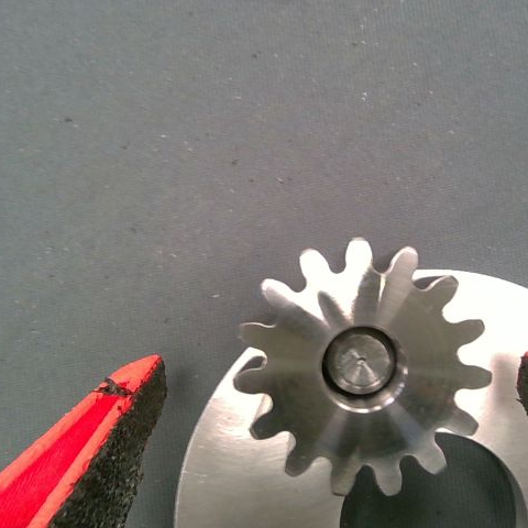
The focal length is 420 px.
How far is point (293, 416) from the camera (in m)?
0.082
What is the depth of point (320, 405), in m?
0.082
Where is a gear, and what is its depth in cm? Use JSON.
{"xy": [362, 373], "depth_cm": 8.5}
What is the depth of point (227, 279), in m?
0.123
